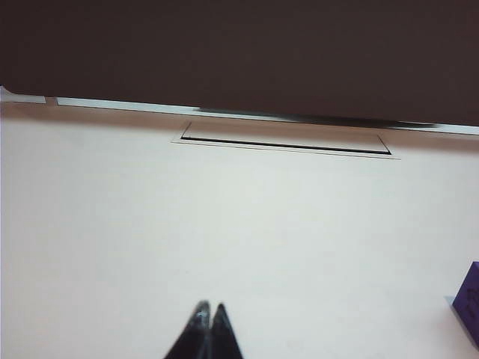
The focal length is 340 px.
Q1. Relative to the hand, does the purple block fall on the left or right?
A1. right

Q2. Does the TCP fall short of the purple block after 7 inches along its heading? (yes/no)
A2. no

